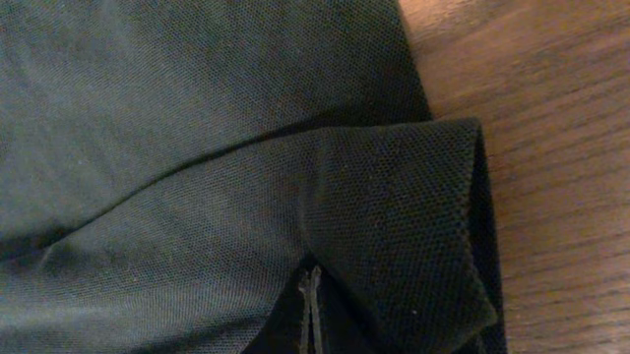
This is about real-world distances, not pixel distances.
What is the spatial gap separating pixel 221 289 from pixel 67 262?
85mm

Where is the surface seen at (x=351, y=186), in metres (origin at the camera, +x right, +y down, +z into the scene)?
(0.009, 0.003, 0.076)

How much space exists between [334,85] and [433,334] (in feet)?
0.22

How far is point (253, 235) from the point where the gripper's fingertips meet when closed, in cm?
2.5

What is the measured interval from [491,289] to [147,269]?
0.381 feet

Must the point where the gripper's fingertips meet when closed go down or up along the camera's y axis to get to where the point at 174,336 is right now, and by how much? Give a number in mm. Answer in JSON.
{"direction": "down", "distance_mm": 27}

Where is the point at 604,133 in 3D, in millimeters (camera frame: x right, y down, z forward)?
(64, -9, 69)

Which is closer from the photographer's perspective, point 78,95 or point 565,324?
point 565,324

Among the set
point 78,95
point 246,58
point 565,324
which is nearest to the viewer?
point 565,324

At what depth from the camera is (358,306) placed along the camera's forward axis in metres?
0.08

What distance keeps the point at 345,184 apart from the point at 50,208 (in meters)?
0.15

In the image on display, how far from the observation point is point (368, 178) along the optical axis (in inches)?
2.91

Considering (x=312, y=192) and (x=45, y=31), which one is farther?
(x=45, y=31)

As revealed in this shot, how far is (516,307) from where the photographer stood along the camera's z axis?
7.9cm

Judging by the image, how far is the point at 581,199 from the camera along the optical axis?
7.2 centimetres

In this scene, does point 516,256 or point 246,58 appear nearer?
point 516,256

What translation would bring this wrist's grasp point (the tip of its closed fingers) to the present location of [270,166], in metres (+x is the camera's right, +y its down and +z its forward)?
(-0.012, -0.037, 0.001)

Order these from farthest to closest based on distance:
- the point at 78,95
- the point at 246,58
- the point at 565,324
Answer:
the point at 78,95
the point at 246,58
the point at 565,324

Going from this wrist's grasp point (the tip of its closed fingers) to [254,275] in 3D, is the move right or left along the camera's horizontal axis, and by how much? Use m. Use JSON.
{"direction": "left", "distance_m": 0.018}

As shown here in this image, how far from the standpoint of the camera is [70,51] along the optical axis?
0.13 metres

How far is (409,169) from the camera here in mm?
69

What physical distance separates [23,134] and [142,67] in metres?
0.09

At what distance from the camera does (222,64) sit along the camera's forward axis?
0.332ft

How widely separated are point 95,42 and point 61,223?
85 mm

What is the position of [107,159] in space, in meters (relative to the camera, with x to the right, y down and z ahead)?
(-0.083, -0.006, 0.129)

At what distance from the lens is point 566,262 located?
0.07 m

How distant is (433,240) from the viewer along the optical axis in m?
0.07
